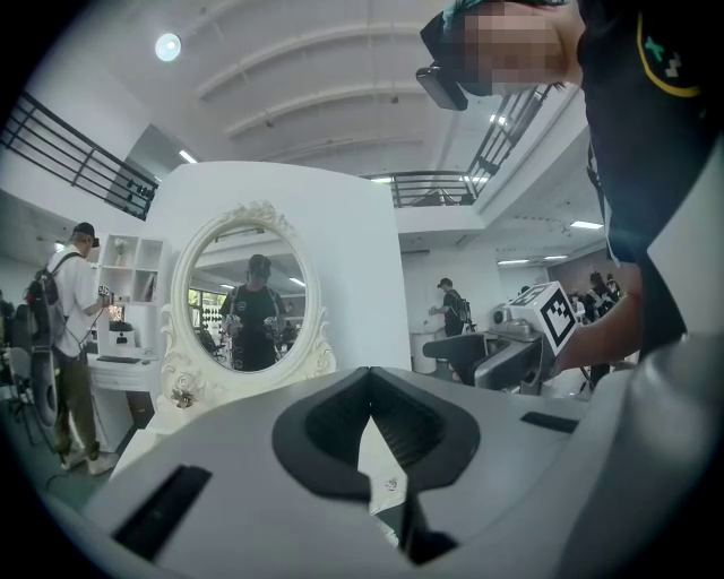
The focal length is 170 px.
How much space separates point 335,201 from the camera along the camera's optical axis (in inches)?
43.90

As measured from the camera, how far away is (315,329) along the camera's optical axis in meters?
0.693

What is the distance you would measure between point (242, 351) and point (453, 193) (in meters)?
3.836

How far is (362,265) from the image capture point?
103.1cm

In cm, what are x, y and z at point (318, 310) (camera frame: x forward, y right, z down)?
(71.7, -19.2, 10.4)

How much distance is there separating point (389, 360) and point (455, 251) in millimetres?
3773

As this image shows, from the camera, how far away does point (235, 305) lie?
0.561 metres

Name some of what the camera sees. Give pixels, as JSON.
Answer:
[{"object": "oval mirror", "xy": [247, 295]}]

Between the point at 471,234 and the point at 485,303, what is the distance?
1.782m

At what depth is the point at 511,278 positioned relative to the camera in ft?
12.335

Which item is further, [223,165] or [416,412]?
[223,165]

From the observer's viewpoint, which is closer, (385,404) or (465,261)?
(385,404)

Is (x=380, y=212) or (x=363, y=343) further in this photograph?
(x=380, y=212)

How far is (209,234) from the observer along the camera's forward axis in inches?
18.48

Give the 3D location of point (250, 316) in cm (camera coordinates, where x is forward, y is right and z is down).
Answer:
(58.9, -43.6, 11.6)

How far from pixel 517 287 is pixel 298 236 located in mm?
5396

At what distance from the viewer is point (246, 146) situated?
321.2 cm

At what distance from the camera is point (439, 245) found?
3.678m
